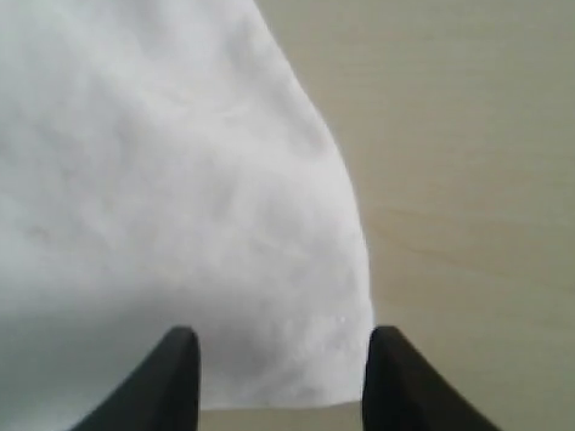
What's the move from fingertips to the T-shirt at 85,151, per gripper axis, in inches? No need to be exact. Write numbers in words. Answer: left: two inches, up: one inch, forward: two inches
